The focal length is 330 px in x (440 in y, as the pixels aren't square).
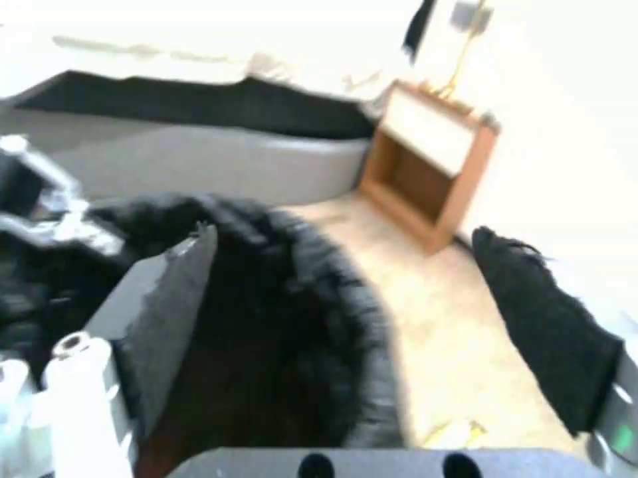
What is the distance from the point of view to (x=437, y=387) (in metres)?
0.790

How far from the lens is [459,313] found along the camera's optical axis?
109.0cm

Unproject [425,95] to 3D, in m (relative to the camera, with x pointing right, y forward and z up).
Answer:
(0.407, 1.256, 0.423)

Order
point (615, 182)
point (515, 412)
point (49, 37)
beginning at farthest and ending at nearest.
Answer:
point (615, 182) > point (515, 412) > point (49, 37)

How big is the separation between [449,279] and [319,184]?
570 mm

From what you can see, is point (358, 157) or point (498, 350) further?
point (358, 157)

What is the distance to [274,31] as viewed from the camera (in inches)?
33.14

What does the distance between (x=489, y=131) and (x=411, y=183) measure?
0.426 metres

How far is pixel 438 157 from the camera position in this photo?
125.0 centimetres

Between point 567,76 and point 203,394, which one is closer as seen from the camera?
point 203,394

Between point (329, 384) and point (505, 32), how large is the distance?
1550 mm

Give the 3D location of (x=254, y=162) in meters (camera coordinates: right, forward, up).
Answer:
(-0.205, 1.004, 0.181)

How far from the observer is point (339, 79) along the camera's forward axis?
44.06 inches

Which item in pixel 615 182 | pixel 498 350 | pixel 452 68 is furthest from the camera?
pixel 452 68

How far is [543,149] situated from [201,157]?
1.307m

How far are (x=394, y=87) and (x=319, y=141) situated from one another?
39.3cm

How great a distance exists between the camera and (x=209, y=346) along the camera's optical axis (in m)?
0.298

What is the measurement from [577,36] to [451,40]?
463 millimetres

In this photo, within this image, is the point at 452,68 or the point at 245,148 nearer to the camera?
the point at 245,148

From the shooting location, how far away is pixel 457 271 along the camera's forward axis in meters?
1.332

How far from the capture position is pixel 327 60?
1036 millimetres

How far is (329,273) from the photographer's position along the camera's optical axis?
230 millimetres

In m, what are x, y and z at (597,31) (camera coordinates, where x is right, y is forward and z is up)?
(1.009, 1.175, 0.570)
